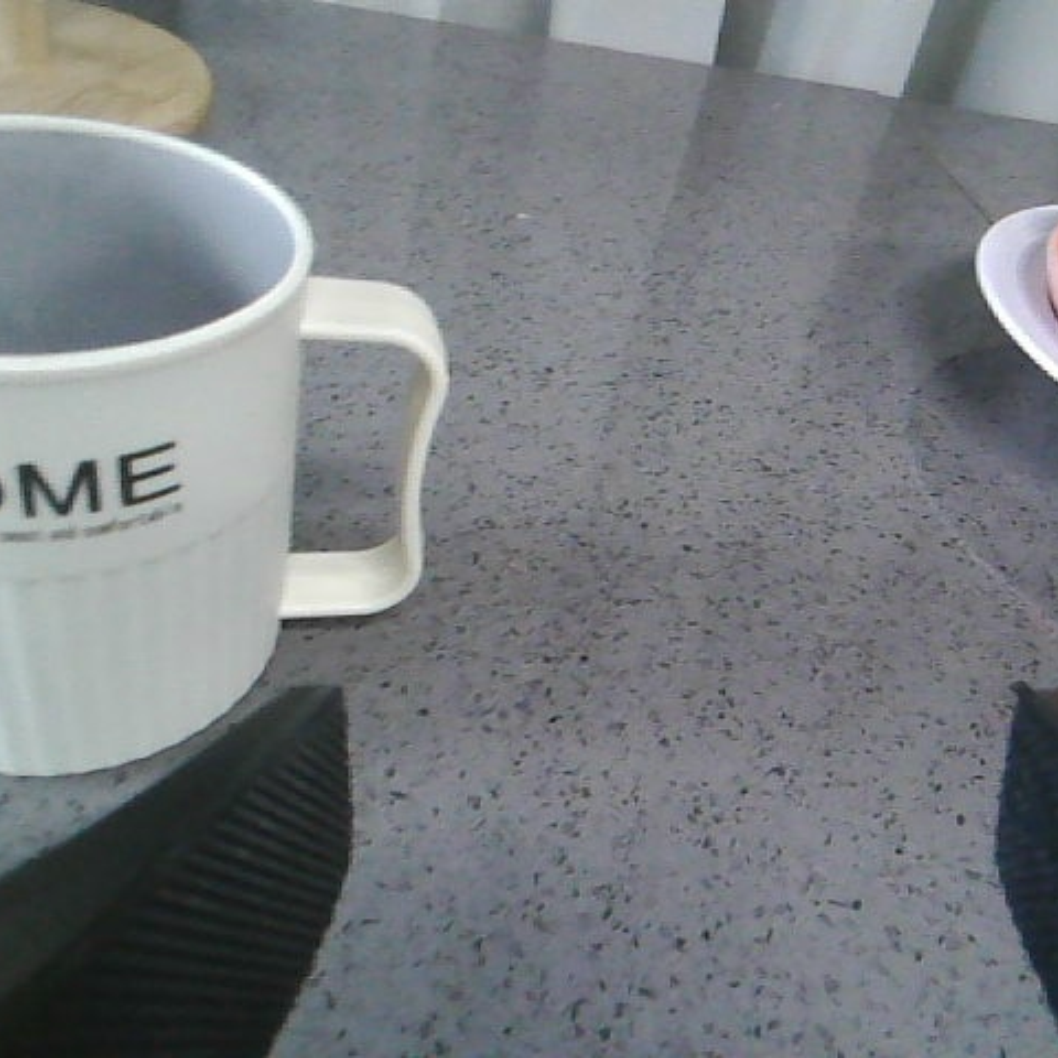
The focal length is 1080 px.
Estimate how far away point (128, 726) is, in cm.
20.3
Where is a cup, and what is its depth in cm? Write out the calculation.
Pixel: (150, 298)
Edges: (212, 153), (212, 719)
Span in the image = 719 - 153 = 566 px
Actual span ≈ 11.0 cm
Distance = focal length * actual span / span in the image = 1080 * 11.0 / 566 = 21.0 cm
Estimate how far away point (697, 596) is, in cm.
28.2
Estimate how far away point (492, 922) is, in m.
0.202
